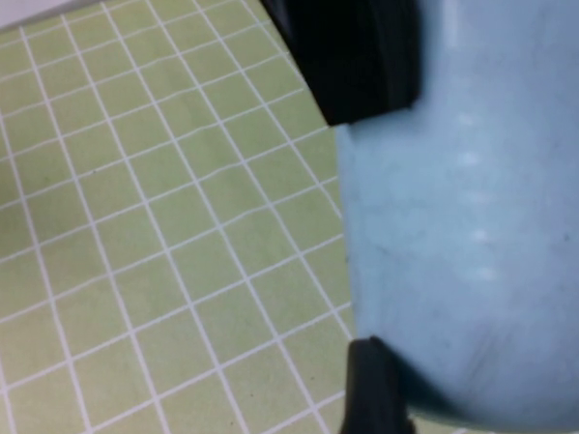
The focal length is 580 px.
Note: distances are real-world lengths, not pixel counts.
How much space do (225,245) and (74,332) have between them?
106 mm

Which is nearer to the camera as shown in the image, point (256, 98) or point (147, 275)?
point (147, 275)

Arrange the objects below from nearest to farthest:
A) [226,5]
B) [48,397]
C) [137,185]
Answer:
[48,397] → [137,185] → [226,5]

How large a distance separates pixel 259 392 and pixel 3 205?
0.231m

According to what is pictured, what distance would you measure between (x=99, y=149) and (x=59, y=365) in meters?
0.168

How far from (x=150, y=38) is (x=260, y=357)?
0.310 m

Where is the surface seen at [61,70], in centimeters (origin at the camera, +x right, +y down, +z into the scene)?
(-19.1, -12.3, 49.1)

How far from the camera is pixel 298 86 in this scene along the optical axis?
1.516 feet

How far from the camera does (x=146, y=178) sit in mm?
418

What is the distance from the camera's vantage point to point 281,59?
48.1cm

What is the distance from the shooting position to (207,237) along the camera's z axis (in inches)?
15.16

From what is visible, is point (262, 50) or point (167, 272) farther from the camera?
point (262, 50)

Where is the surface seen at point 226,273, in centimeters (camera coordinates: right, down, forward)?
(-4.0, 3.6, 36.8)

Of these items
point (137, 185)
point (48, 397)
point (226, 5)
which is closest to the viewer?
point (48, 397)

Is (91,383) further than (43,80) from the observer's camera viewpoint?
No

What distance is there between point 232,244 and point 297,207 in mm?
51

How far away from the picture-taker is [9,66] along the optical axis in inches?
19.61

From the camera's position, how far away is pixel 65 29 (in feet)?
1.710

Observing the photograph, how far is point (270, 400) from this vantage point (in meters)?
0.321

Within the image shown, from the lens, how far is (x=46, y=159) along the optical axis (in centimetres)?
43.5

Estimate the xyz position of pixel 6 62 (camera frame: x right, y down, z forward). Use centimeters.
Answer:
(-24.2, -13.2, 50.1)

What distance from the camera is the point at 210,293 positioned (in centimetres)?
36.1

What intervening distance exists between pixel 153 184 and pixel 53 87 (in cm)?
14.3
